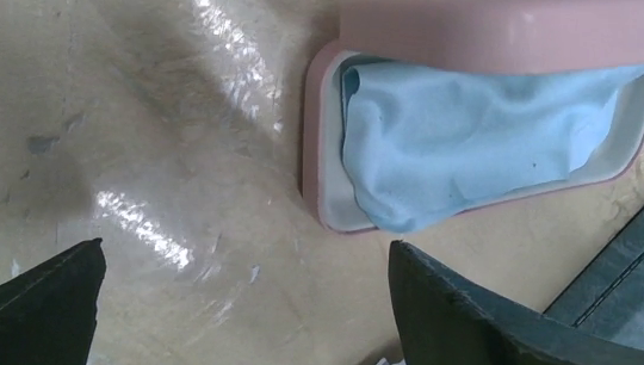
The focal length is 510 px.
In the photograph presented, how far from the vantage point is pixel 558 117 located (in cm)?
21.4

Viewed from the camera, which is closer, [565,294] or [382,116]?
[382,116]

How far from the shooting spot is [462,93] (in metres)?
0.18

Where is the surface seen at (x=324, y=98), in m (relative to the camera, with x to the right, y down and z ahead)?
(0.001, -0.027, 0.164)

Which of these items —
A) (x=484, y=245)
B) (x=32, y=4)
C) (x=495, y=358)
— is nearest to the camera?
(x=495, y=358)

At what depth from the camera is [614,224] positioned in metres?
0.29

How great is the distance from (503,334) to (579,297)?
0.23m

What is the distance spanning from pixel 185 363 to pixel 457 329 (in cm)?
13.4

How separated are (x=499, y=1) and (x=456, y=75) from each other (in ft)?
0.27

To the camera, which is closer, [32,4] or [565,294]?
[32,4]

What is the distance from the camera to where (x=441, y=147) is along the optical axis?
0.647 ft

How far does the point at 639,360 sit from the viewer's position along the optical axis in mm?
74

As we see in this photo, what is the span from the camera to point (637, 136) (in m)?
0.24

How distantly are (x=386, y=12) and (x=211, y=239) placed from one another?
0.10 metres

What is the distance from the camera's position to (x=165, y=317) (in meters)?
0.18

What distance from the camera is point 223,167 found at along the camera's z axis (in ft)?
0.56

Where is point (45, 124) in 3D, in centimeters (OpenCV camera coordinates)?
(-8.0, -1.7, 14.0)

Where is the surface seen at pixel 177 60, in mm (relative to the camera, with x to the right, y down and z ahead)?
(-44, -37, 149)

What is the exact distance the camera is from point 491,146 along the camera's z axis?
8.20 inches

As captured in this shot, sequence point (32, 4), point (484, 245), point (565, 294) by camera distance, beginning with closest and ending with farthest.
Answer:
point (32, 4)
point (484, 245)
point (565, 294)

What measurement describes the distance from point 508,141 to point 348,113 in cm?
7.5
